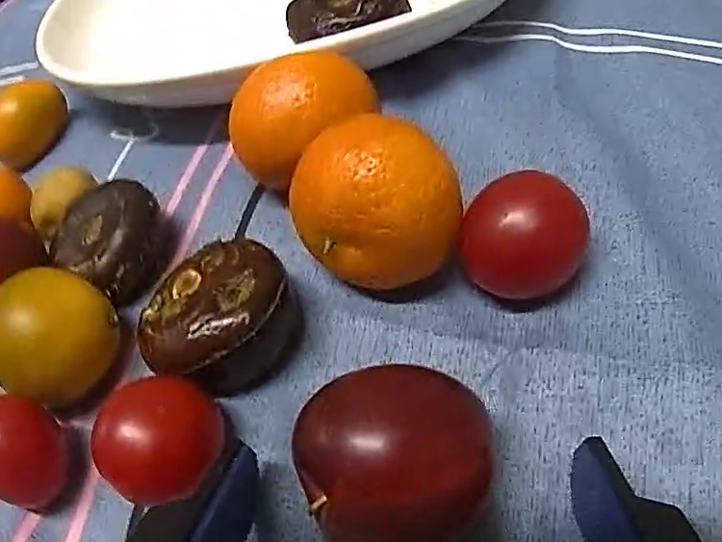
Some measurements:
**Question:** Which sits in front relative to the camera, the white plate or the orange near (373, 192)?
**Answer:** orange

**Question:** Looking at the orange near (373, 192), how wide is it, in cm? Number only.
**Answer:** 4.0

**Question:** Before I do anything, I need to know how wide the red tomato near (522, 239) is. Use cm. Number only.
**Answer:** 3.0

